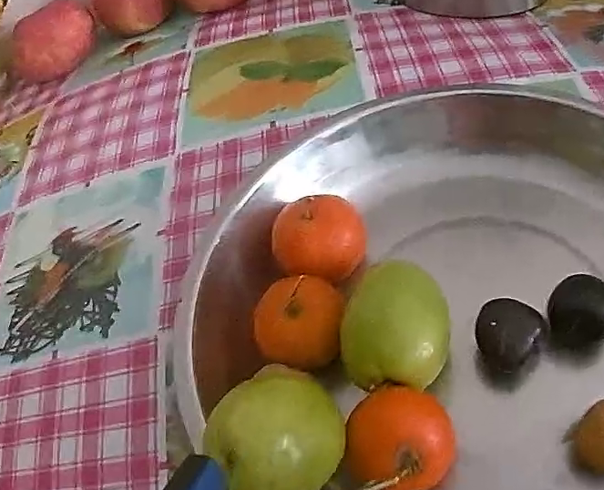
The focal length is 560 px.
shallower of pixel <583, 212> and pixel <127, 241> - pixel <583, 212>
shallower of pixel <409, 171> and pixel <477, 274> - pixel <477, 274>
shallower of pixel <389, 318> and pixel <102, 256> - pixel <389, 318>
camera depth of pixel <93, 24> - 46.2 cm
